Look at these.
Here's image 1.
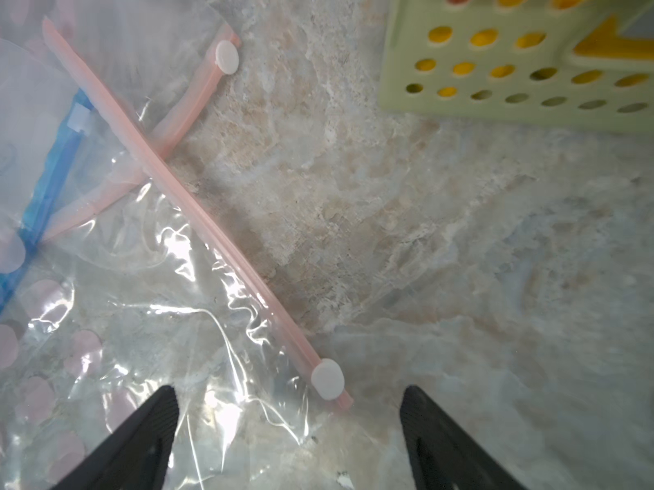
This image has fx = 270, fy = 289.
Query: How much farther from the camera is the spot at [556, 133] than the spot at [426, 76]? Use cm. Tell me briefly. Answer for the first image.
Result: Close to 3.2 centimetres.
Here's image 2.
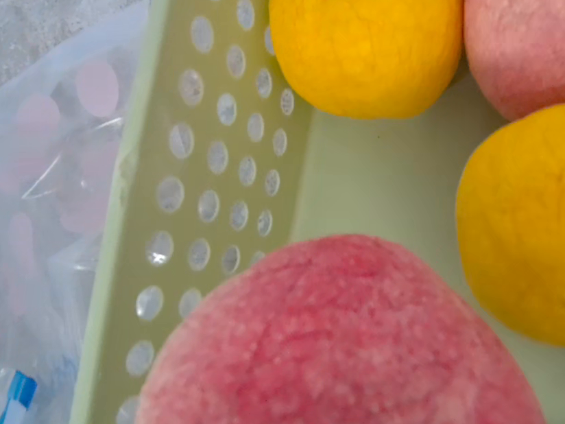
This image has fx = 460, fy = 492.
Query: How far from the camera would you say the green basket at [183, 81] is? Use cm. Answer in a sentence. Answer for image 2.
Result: The camera is 14.7 centimetres from the green basket at [183, 81].
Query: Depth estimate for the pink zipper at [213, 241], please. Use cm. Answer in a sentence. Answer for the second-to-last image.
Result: It's about 13.8 centimetres away.
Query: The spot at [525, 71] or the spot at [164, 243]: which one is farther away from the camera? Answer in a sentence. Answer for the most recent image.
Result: I think the spot at [164, 243].
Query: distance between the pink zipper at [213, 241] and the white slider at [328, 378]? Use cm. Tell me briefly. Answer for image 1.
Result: Roughly 8.8 centimetres in a straight line.
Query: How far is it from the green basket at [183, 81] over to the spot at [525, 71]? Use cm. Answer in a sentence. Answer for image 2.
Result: I'd say 9.8 centimetres.
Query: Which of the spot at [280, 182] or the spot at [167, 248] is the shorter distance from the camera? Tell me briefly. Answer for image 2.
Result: The spot at [167, 248], I think.
